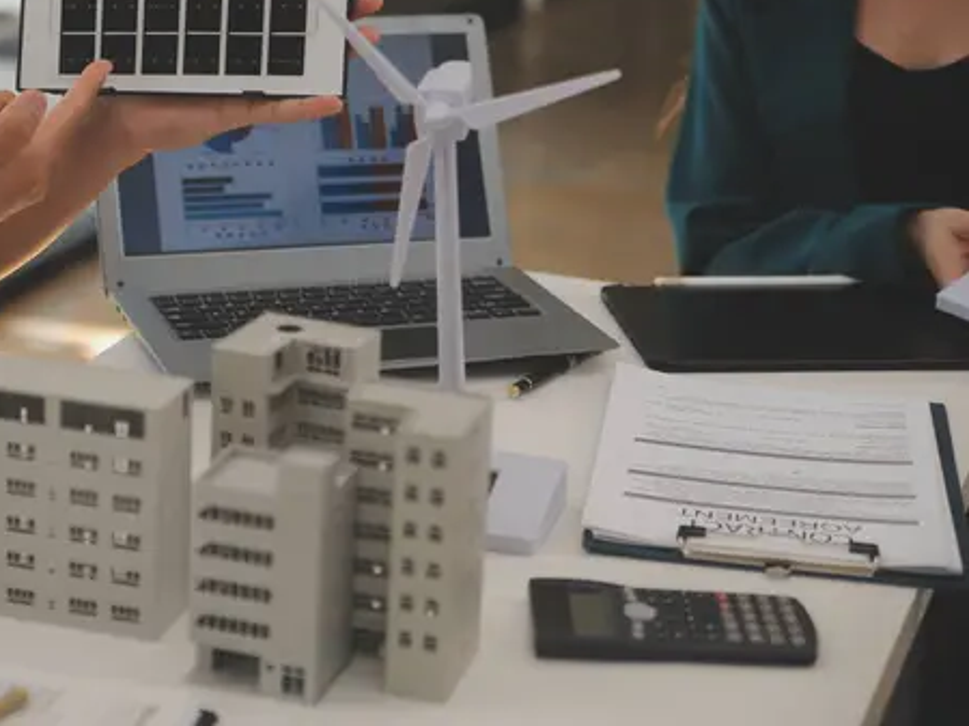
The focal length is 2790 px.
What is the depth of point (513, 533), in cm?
168.7
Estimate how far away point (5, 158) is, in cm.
170.6
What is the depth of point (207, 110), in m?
1.788
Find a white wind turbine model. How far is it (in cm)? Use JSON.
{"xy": [440, 147], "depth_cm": 167.4}
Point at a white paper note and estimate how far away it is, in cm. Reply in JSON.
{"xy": [769, 470], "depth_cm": 176.4}
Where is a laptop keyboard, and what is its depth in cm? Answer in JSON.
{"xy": [334, 306], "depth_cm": 202.4}
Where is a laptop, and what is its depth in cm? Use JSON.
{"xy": [326, 231], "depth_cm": 206.5}
